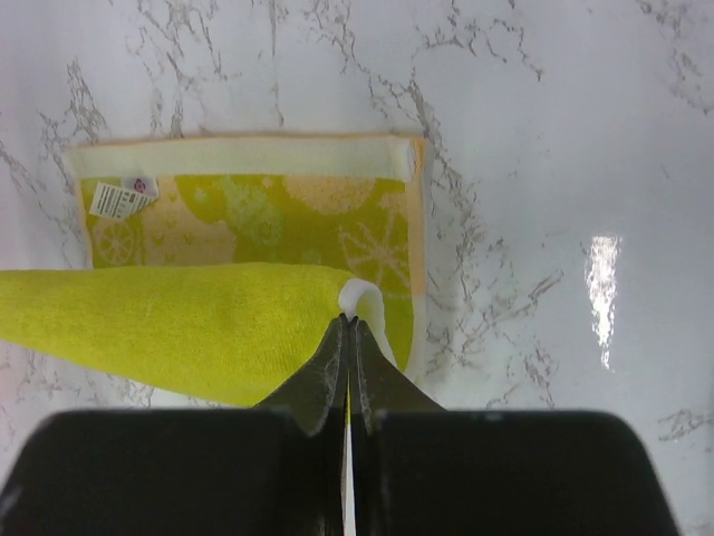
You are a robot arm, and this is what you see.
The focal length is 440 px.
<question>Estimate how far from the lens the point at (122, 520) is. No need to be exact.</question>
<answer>About 0.03m.</answer>
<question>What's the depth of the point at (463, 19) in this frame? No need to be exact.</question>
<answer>About 0.19m.</answer>
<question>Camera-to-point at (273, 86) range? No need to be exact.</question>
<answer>About 0.23m.</answer>
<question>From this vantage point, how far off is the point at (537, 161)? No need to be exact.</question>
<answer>About 0.19m.</answer>
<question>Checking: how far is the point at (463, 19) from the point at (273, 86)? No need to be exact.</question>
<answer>About 0.10m.</answer>
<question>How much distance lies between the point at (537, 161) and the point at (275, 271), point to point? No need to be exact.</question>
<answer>About 0.12m.</answer>
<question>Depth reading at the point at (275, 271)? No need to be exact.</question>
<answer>About 0.17m.</answer>
